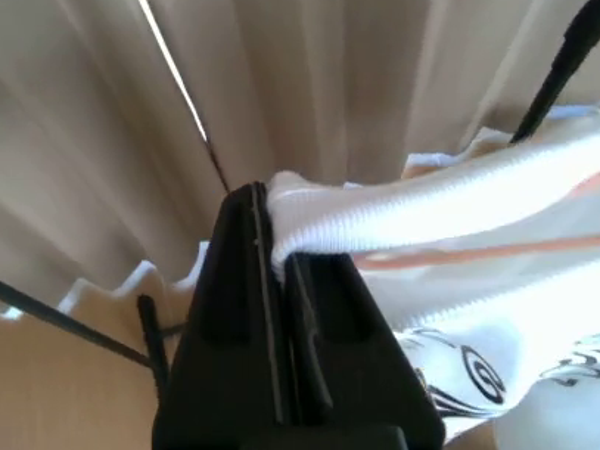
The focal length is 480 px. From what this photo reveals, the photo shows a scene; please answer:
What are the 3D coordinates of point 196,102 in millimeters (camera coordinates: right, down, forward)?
(-175, -207, 793)

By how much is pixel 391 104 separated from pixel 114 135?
1.895 ft

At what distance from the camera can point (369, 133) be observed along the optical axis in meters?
1.152

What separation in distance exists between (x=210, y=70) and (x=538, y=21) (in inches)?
24.83

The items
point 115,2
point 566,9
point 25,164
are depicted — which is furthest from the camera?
point 566,9

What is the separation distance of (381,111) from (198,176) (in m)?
0.421

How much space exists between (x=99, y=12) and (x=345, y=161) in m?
0.767

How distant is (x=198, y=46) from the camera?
0.719m

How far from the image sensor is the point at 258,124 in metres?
0.986

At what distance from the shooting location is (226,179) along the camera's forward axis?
39.09 inches

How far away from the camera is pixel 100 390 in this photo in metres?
1.191

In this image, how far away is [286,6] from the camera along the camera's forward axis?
72.6cm

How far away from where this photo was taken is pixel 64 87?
0.673 m

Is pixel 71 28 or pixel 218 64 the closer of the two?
pixel 71 28

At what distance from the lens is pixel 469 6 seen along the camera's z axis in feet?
3.016

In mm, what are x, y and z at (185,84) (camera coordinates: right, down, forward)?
(-186, -226, 754)

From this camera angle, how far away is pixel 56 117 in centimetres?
70.5

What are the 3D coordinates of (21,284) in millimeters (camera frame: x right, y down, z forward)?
(-684, 146, 1098)

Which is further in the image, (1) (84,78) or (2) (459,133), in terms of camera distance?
(2) (459,133)

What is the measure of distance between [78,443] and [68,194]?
65.5 cm

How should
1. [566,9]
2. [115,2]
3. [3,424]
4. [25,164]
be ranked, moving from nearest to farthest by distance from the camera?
[115,2], [25,164], [566,9], [3,424]

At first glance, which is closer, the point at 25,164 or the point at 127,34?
the point at 127,34

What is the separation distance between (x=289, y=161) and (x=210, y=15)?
467 mm
